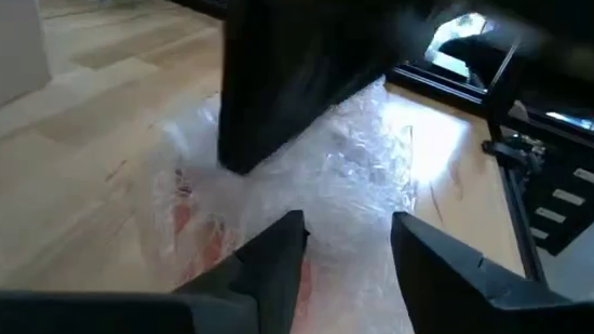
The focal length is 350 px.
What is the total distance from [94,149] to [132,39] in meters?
0.244

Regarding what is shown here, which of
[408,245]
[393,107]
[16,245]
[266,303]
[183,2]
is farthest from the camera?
[183,2]

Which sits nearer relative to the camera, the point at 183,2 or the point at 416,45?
the point at 416,45

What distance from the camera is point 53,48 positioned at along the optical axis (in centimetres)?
39.9

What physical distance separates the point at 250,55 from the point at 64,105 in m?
0.282

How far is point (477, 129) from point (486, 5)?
18.75 inches

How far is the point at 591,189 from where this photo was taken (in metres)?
0.509

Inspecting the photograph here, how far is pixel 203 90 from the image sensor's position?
0.397 meters

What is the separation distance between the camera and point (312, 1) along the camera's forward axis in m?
0.091

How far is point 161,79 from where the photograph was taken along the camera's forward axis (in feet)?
1.301

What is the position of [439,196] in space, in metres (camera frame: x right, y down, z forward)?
(0.136, 0.028, 0.328)

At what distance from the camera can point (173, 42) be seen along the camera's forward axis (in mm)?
486

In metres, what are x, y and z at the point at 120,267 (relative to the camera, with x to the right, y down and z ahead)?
(-0.101, 0.058, 0.206)

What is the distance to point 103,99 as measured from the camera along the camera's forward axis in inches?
13.32

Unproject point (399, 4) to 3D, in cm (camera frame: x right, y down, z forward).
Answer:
(2.6, -4.1, 8.8)

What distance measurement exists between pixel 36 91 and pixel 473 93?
21.76 inches

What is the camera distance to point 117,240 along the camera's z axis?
22.0 centimetres

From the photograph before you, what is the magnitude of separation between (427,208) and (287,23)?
25.7 centimetres

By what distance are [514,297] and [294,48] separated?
0.265ft

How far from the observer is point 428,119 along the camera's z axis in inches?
18.37

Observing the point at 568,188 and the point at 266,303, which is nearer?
the point at 266,303

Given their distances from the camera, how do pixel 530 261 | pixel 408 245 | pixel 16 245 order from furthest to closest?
pixel 530 261, pixel 16 245, pixel 408 245
